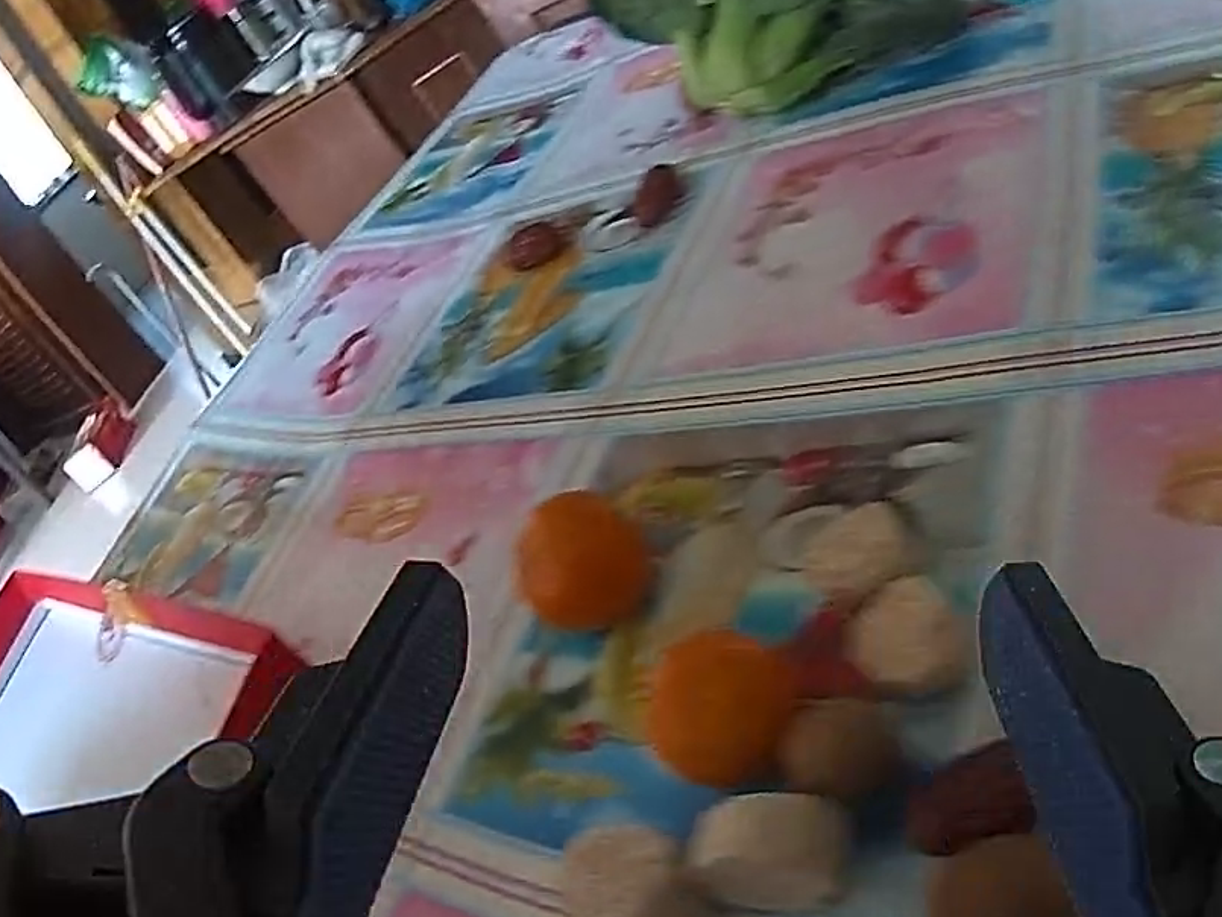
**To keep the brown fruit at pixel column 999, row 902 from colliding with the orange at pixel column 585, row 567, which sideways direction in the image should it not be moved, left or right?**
left

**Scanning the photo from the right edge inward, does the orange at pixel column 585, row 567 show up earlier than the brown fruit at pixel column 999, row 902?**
no

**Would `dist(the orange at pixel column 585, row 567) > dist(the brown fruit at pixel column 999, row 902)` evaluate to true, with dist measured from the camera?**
yes

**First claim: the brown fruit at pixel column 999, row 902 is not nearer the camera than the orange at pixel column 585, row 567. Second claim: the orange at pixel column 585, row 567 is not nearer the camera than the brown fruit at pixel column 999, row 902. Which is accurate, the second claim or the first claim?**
the second claim

